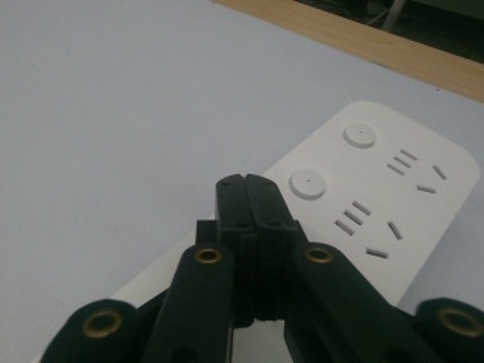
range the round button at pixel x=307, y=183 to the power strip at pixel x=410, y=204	4 centimeters
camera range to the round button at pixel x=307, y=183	13 centimeters
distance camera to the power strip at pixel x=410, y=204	13 centimeters
